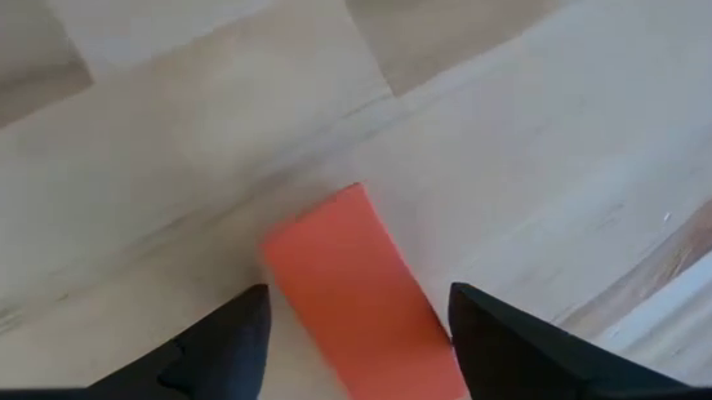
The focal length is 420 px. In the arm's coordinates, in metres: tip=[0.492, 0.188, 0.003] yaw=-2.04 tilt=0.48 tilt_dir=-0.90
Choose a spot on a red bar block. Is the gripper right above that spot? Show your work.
Red bar block: pixel (346, 280)
Spot straight below the gripper: (364, 299)
Error right in the picture ≈ -0.007 m
Error up in the picture ≈ 0.005 m
Picture right, in the arm's axes = (cos(yaw), sin(yaw)) = (cos(-2.04), sin(-2.04)) = (-0.452, -0.892)
Picture up, in the arm's axes = (-sin(yaw), cos(yaw)) = (0.892, -0.452)
Move = error right × picture right + error up × picture up = -0.007 × (-0.452, -0.892) + 0.005 × (0.892, -0.452) = (0.008, 0.004) m
Target = tip + move = (0.492, 0.188) + (0.008, 0.004) = (0.500, 0.192) m
Distance to move = √(0.008² + 0.004²) = 0.009 m
Lined up (within 0.02 m)? 0.009 < 0.02, so yes
